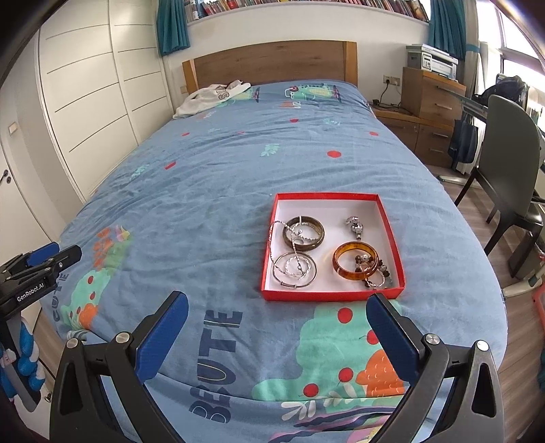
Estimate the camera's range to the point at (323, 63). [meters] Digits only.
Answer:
1.31
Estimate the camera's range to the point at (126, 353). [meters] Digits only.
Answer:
0.05
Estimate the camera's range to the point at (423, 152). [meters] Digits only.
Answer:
1.41
